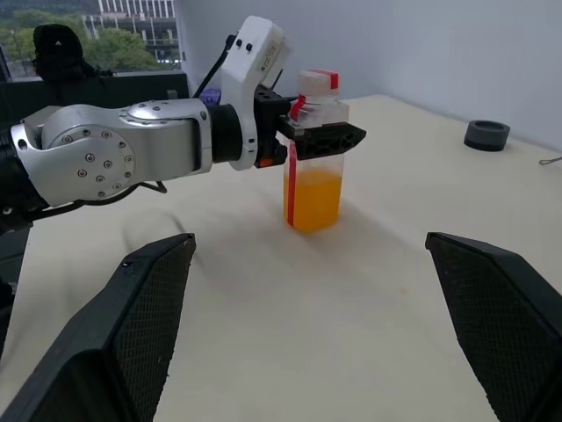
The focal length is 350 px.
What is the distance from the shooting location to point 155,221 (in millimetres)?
394

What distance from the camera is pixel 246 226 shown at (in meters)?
0.387

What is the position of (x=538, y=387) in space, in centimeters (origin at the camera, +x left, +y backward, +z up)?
(-4.6, -6.1, -3.1)

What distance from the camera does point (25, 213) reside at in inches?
9.38

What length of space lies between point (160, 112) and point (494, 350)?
25.8 centimetres

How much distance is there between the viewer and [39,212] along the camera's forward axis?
9.76 inches

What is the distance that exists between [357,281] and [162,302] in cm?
26.0

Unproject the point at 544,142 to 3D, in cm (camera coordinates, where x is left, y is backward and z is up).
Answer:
(-46.7, -59.8, 12.0)

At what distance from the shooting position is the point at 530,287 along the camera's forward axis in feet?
0.220

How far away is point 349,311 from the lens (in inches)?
11.14

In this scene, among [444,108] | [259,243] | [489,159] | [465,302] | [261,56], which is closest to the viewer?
[465,302]

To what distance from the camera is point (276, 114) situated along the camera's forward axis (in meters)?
0.307

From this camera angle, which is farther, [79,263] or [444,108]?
[444,108]

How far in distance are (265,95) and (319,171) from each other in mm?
90

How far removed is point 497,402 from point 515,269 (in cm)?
2.8

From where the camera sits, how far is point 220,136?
28.7 cm

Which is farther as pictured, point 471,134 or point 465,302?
point 471,134

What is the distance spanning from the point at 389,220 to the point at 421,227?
0.035m

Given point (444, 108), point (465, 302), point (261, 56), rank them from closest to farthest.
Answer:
point (465, 302)
point (261, 56)
point (444, 108)

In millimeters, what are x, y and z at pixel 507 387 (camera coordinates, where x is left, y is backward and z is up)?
(-46, -69, -35)

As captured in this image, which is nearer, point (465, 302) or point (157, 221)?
point (465, 302)

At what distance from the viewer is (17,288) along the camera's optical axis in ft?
0.993

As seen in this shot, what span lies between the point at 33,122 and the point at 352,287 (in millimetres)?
279
